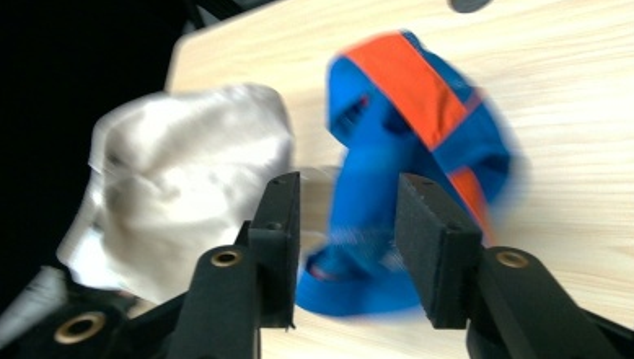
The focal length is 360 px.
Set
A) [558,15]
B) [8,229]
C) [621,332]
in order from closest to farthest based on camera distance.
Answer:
[621,332] → [558,15] → [8,229]

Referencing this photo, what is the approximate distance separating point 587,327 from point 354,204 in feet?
0.471

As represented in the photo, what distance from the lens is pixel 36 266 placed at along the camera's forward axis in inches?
40.36

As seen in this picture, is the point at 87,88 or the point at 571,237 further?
the point at 87,88

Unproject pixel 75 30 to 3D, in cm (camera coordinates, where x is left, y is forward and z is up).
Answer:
(76.0, 111.1, 47.0)

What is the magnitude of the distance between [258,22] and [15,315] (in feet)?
1.584

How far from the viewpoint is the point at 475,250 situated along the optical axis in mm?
72

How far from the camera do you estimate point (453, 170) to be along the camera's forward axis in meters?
0.178

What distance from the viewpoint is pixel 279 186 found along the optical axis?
0.097 metres

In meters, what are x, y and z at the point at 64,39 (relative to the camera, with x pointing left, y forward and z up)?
(0.777, 1.086, 0.429)

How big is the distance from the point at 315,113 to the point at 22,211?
1017 millimetres

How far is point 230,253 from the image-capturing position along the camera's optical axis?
2.93 inches

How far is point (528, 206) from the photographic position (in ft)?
0.970

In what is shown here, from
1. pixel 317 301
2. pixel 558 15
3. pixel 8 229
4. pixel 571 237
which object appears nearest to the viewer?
pixel 317 301

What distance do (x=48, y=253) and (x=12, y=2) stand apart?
2.342 ft

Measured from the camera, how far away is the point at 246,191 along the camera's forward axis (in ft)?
0.987

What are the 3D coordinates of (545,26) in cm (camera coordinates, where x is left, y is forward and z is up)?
(-20.9, 32.1, 14.0)

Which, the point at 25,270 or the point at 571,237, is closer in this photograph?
the point at 571,237

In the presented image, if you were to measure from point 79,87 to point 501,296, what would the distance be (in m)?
1.357

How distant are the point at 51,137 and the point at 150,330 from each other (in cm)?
126.2

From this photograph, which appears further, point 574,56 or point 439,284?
point 574,56

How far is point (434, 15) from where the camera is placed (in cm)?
38.4

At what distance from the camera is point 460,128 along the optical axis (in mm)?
179
